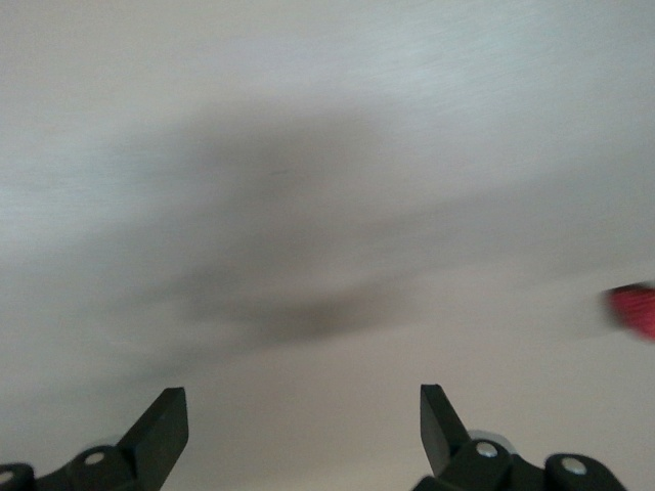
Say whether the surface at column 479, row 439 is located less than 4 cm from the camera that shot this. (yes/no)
No
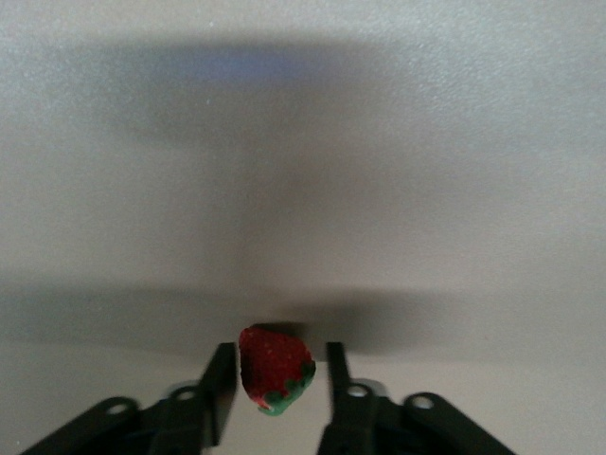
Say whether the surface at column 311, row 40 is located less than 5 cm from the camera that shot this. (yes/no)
No
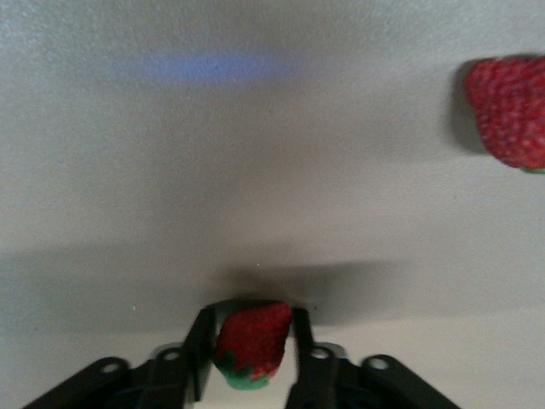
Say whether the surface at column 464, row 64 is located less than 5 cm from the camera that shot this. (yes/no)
No
